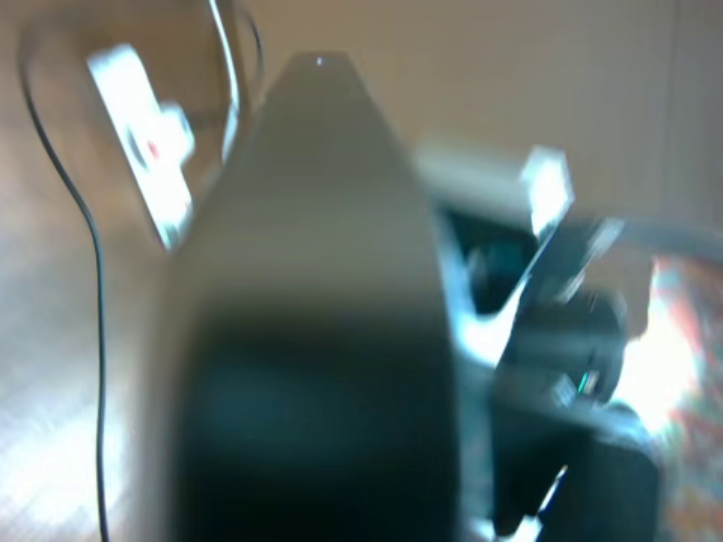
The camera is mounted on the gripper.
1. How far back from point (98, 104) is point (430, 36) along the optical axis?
approx. 29.8 centimetres
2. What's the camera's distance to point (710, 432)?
approx. 239.7 centimetres
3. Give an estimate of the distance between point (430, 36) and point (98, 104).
approx. 49.4 centimetres
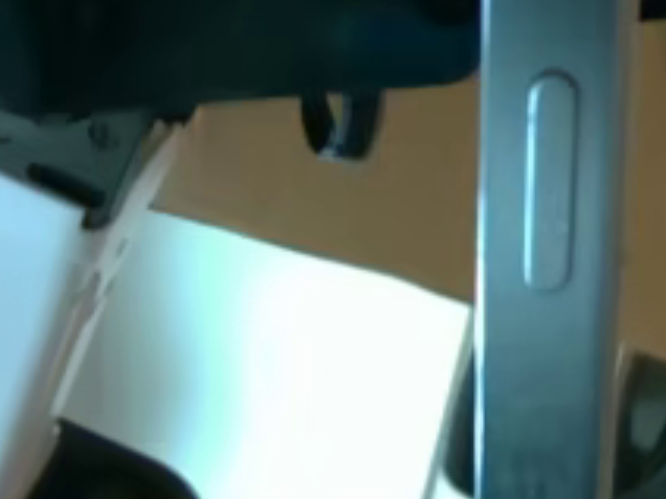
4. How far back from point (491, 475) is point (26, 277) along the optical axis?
approx. 22.3 centimetres
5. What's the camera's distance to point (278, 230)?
approx. 97.0 centimetres
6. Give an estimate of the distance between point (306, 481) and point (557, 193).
approx. 310.3 centimetres
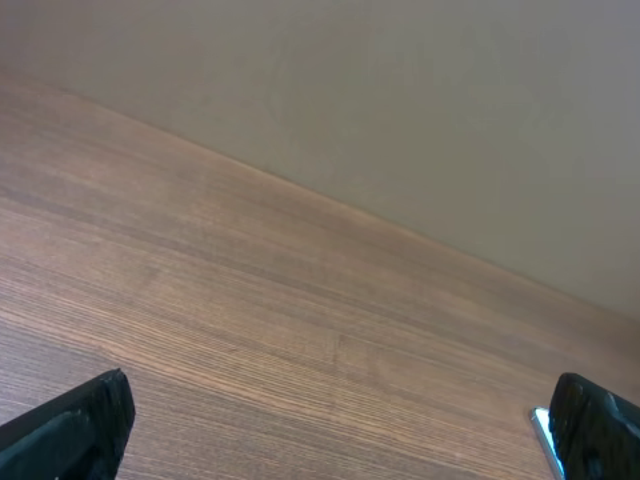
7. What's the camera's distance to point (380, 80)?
approx. 54.7 centimetres
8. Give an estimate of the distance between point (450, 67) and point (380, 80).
approx. 8.8 centimetres
